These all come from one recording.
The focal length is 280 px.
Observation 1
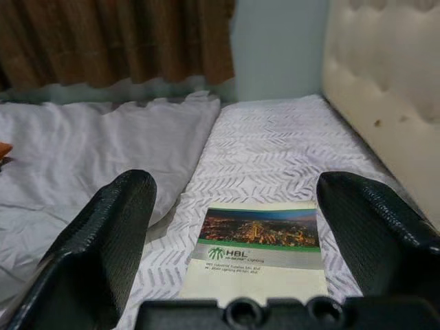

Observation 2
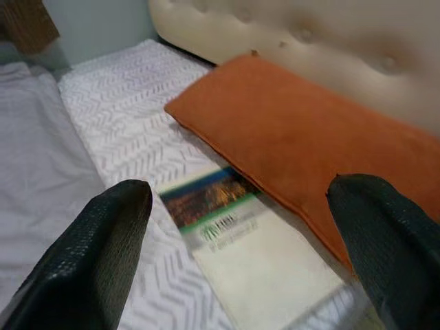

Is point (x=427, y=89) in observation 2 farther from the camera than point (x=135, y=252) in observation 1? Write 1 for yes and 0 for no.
1
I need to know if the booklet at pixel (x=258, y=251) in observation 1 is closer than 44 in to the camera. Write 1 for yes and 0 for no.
1
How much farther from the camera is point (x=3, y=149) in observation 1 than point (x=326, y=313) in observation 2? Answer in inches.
15.7 in.
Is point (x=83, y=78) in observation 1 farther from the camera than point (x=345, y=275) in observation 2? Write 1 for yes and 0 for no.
1
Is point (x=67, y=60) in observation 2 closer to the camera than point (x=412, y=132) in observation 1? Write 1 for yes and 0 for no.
0
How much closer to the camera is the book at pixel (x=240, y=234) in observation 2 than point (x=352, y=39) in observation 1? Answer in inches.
11.6 in.
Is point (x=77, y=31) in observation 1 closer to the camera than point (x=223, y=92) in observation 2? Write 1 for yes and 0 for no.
0
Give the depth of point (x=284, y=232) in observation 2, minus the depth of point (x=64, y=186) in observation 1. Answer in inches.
-9.0 in.
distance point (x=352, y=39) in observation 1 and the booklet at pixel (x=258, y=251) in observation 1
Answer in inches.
23.5 in.
